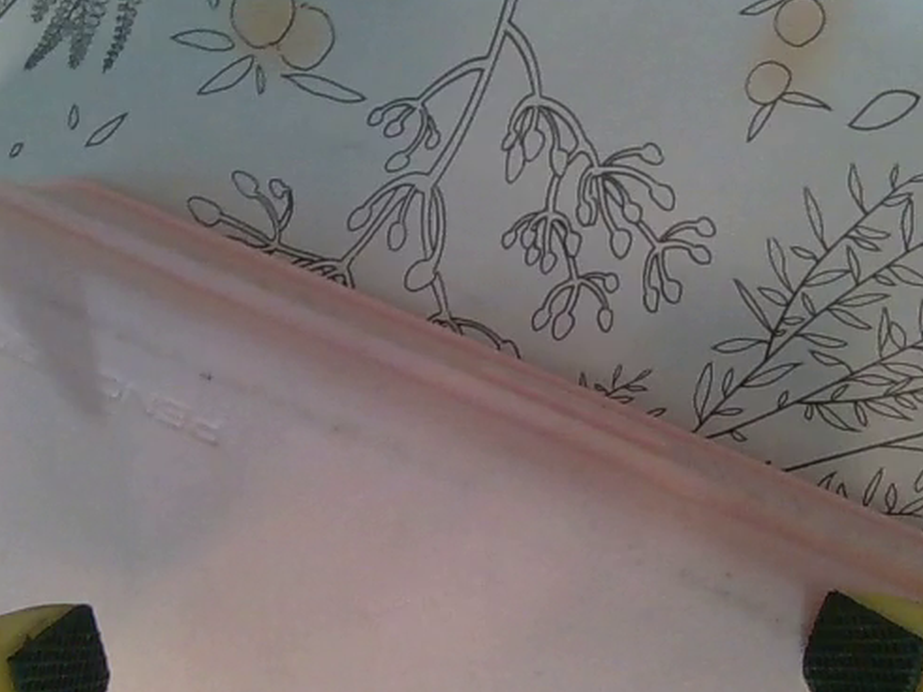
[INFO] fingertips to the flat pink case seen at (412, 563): 1.6 centimetres
